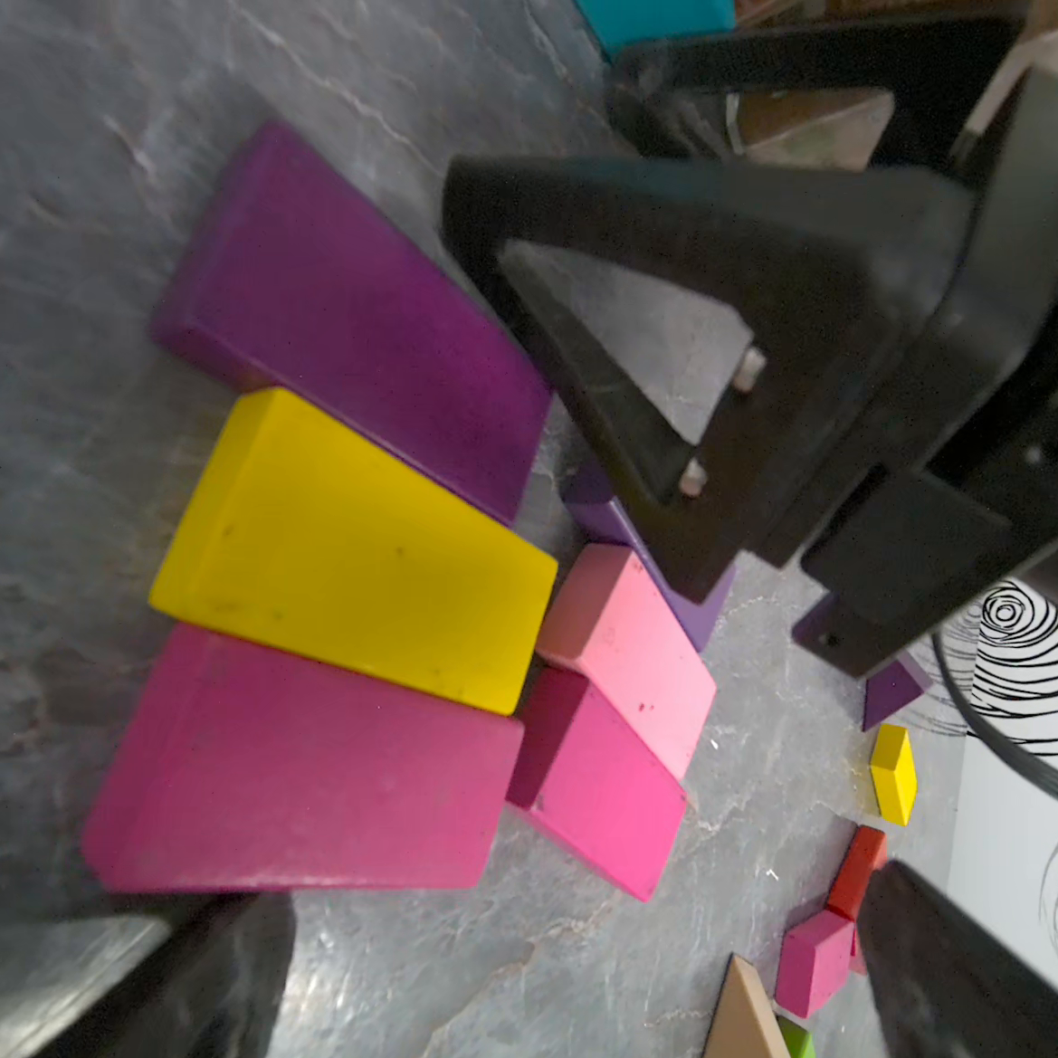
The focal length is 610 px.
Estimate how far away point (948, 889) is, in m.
0.676
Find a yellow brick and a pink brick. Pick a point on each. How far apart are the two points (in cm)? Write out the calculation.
Yellow brick: pixel (333, 558), depth ~ 8.6 cm
Pink brick: pixel (290, 774), depth ~ 8.3 cm
Offset across the image ~ 2.8 cm
Depth offset = 8.6 - 8.3 = 0.3 cm
Total distance = sqrt(offset across the image**2 + depth offset**2) = sqrt(2.8**2 + 0.3**2) = 2.8 cm
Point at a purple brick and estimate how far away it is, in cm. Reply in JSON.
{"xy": [309, 302], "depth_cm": 8.1}
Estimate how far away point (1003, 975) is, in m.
0.068
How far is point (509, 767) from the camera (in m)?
0.115
